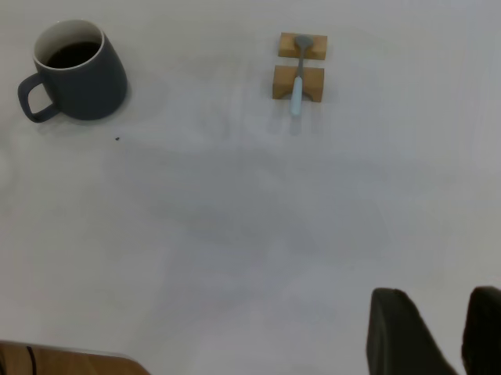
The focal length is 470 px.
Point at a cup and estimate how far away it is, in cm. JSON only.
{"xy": [75, 69], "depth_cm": 50.6}
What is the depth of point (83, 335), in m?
0.45
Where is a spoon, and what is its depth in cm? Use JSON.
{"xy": [298, 81], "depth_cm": 56.2}
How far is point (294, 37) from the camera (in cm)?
62.0
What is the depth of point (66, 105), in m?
0.55
